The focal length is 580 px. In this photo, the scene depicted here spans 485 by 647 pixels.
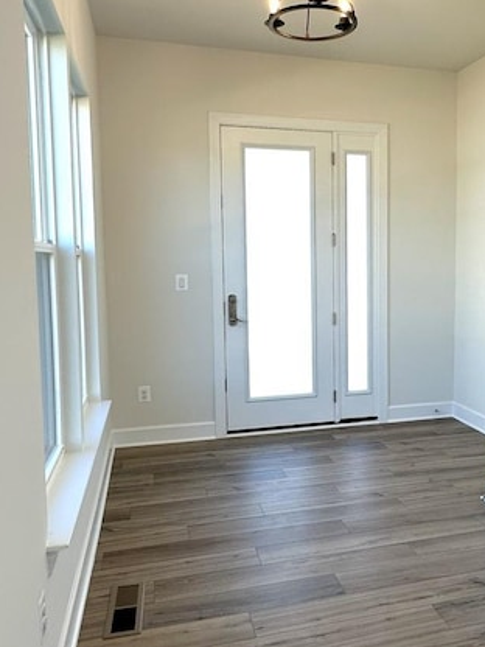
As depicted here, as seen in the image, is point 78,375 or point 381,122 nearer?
point 78,375

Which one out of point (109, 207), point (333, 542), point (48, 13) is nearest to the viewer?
point (48, 13)

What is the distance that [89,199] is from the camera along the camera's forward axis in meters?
3.43

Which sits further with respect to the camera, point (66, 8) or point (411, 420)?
point (411, 420)

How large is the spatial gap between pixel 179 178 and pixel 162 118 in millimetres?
432

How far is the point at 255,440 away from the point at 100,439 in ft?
5.19

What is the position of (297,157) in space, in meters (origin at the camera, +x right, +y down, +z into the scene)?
(0.46, -1.29, 4.46)

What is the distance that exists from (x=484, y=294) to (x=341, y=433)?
158cm

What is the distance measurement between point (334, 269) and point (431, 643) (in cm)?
301

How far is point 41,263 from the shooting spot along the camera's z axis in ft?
7.90

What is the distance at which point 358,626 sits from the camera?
2145 mm

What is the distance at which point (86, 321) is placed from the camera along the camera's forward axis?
11.1 ft

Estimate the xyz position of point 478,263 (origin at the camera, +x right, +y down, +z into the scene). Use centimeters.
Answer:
(189, -48, 434)

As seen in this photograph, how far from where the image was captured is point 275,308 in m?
4.56

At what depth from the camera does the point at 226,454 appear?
4.16 metres

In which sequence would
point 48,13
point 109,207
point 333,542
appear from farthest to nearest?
point 109,207
point 333,542
point 48,13

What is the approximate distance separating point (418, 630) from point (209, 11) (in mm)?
3575

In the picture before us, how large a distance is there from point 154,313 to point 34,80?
222cm

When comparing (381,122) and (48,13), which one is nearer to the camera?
(48,13)

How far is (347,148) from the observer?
448cm

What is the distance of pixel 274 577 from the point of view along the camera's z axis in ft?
8.33

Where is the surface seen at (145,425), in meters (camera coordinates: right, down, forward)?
(-0.68, 0.76, 4.51)

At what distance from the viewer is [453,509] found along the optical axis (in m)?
3.05
